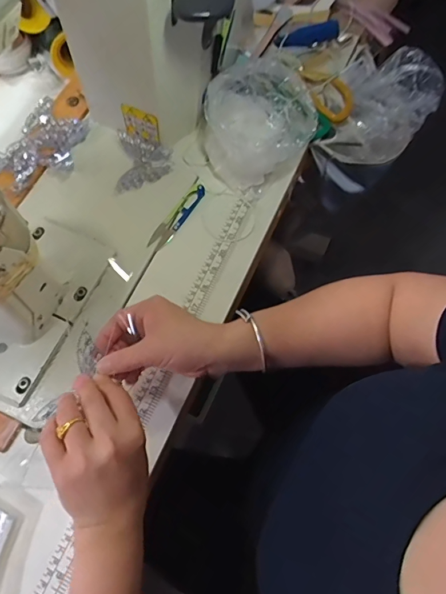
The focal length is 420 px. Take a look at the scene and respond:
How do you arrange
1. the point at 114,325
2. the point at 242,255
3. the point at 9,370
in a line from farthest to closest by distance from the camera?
the point at 242,255, the point at 9,370, the point at 114,325

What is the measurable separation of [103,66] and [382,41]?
1.474ft

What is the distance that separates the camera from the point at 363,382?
1.176 ft

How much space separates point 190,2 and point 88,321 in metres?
0.336

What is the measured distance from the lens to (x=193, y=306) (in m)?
0.478

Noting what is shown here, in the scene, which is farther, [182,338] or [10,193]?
[10,193]

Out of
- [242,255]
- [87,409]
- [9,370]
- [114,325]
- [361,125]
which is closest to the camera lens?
[87,409]

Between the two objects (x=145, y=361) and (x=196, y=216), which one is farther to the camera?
(x=196, y=216)

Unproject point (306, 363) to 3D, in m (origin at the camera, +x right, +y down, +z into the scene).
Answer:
(0.084, 0.067, 0.420)

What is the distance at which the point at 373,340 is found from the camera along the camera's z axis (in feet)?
1.319

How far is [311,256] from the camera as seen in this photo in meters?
1.204

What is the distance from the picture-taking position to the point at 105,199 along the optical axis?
52.0cm

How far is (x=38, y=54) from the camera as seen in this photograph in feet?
2.087

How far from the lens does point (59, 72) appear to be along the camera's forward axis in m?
0.619

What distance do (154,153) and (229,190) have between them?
0.363 feet

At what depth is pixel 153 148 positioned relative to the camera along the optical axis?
1.797 feet

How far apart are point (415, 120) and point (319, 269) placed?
2.324 ft

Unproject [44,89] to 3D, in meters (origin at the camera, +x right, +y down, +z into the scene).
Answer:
(-0.266, -0.310, 0.628)

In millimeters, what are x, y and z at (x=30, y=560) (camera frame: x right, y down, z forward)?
(-178, 243, 388)

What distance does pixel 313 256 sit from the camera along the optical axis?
1.202m

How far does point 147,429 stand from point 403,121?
0.532m

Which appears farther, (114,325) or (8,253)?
(114,325)

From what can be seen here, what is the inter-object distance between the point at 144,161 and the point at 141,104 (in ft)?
0.238
